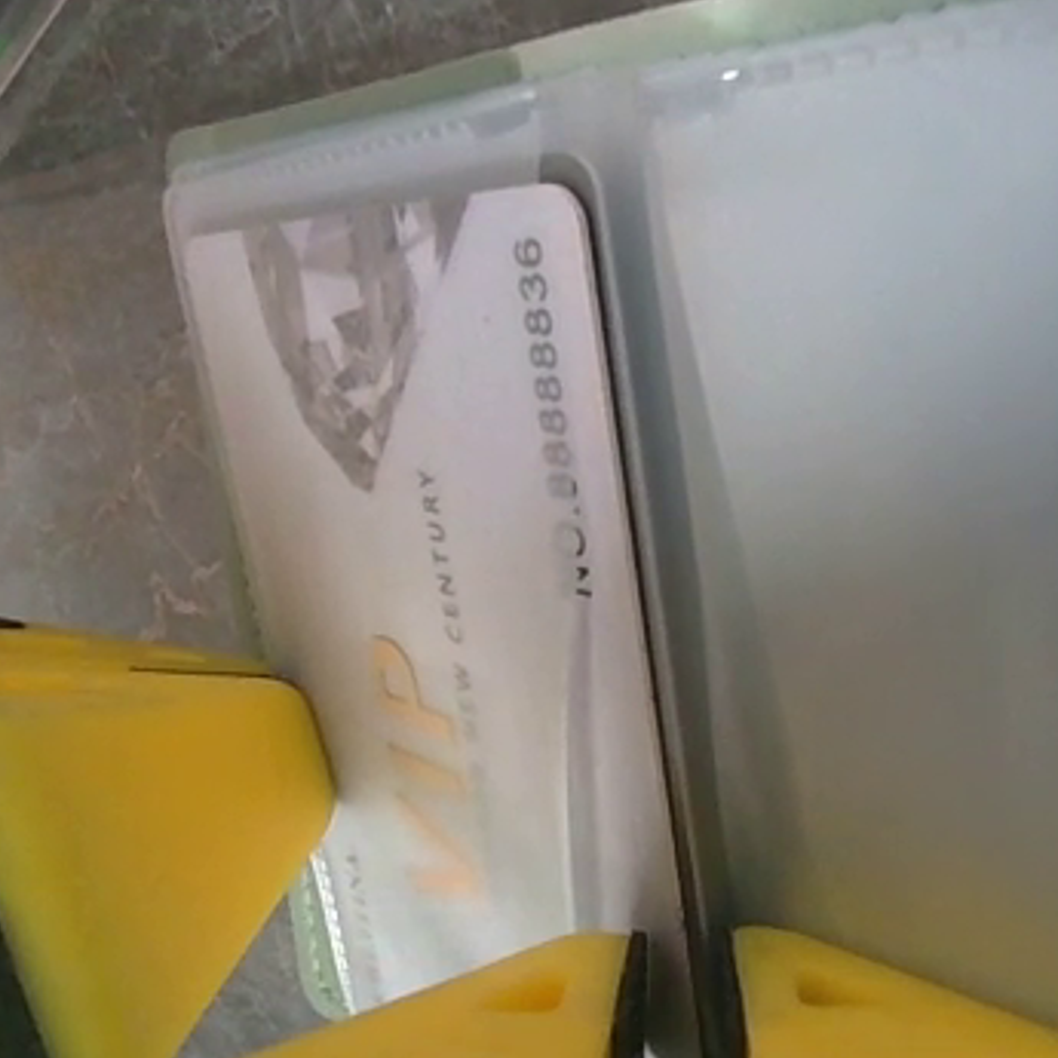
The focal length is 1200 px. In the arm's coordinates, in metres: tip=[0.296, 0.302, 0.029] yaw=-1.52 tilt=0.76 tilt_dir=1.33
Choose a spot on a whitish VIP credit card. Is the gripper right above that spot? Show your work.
Whitish VIP credit card: pixel (400, 351)
Spot straight below the gripper: (684, 980)
Gap right in the image ≈ -0.027 m
Gap up in the image ≈ 0.047 m
Image right, in the arm's axes = (cos(yaw), sin(yaw)) = (cos(-1.52), sin(-1.52)) = (0.051, -0.999)
Image up, in the arm's axes = (-sin(yaw), cos(yaw)) = (0.999, 0.051)
Move = gap right × image right + gap up × image up = -0.027 × (0.051, -0.999) + 0.047 × (0.999, 0.051) = (0.046, 0.029) m
New position = tip + move = (0.296, 0.302) + (0.046, 0.029) = (0.342, 0.331) m
Length of the move = √(0.046² + 0.029²) = 0.054 m
Lined up (within 0.02 m)? 0.054 ≥ 0.02, so no
